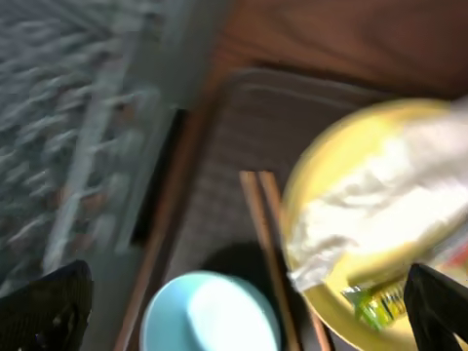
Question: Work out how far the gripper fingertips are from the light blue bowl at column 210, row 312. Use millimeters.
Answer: 224

